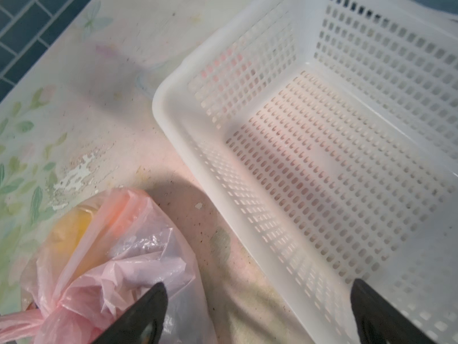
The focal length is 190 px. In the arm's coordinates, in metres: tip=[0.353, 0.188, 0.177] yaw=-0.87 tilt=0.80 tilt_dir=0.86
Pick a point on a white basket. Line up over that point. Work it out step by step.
White basket: pixel (169, 125)
Spot straight below the gripper: (263, 274)
Gap right in the image ≈ -0.093 m
Gap up in the image ≈ 0.123 m
Image right, in the arm's axes = (cos(yaw), sin(yaw)) = (cos(-0.87), sin(-0.87)) = (0.645, -0.764)
Image up, in the arm's axes = (-sin(yaw), cos(yaw)) = (0.764, 0.645)
Move = gap right × image right + gap up × image up = -0.093 × (0.645, -0.764) + 0.123 × (0.764, 0.645) = (0.034, 0.150) m
Goal = tip + move = (0.353, 0.188) + (0.034, 0.150) = (0.387, 0.338) m
Distance to move = √(0.034² + 0.150²) = 0.154 m
Lined up before moving (within 0.02 m)? 0.154 ≥ 0.02, so no
